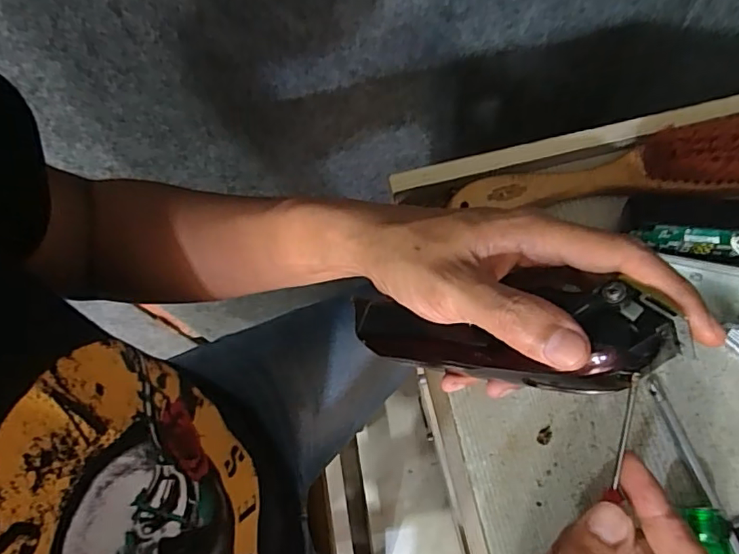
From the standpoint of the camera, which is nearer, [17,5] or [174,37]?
[17,5]

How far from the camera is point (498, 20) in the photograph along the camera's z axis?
54.5 centimetres

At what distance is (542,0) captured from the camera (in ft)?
1.753

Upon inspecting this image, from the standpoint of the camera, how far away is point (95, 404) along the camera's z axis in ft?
0.890

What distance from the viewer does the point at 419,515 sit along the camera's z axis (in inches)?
43.45

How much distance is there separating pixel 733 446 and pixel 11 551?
340mm

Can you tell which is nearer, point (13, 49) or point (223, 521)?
point (223, 521)

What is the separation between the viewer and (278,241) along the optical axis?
32.1cm

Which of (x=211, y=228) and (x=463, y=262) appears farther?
(x=211, y=228)

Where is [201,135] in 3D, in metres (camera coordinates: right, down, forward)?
(-0.175, -0.147, 0.599)

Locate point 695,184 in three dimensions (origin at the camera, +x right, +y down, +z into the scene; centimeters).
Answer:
(19.6, -5.5, 30.4)

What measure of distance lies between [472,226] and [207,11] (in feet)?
1.148

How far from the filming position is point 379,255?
264mm

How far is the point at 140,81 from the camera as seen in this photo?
1.709 feet

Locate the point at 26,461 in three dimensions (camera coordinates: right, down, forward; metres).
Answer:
(-0.140, 0.077, 0.228)

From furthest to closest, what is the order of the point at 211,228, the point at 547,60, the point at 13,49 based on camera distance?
the point at 547,60 > the point at 13,49 > the point at 211,228

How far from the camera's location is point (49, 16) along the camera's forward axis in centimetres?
45.3

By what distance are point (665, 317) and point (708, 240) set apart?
0.109 m

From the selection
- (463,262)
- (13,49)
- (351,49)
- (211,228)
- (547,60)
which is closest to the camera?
(463,262)

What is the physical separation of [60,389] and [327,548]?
18.98 inches

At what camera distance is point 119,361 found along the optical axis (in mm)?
302

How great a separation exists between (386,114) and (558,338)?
1.572 feet

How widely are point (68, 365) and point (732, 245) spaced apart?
1.142 feet
